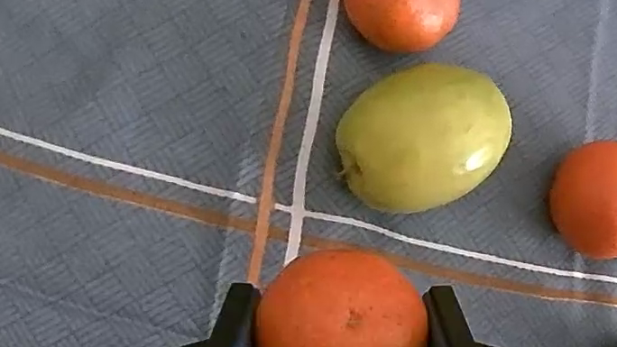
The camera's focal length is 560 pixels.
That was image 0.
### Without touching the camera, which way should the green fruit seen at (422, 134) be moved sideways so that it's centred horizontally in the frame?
Left

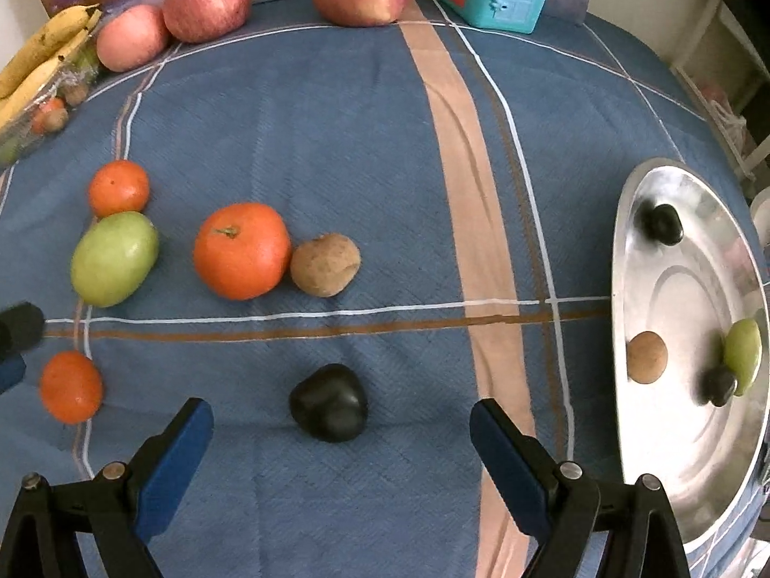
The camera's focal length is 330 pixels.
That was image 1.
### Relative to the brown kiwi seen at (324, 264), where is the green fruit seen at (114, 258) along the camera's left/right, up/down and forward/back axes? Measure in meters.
Left: 0.093 meters, up: 0.006 meters and back: 0.002 meters

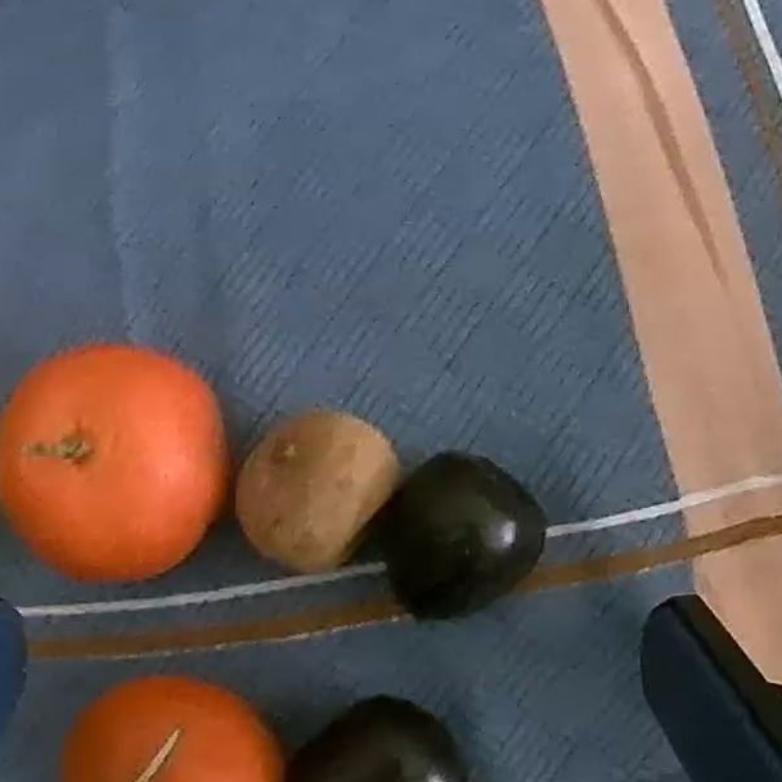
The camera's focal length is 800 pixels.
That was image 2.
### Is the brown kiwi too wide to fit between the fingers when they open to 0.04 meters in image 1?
No

